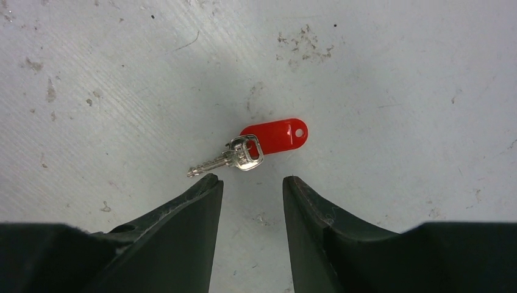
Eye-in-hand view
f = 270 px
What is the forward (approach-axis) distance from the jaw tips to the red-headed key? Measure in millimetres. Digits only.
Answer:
42
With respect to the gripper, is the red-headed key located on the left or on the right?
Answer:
right
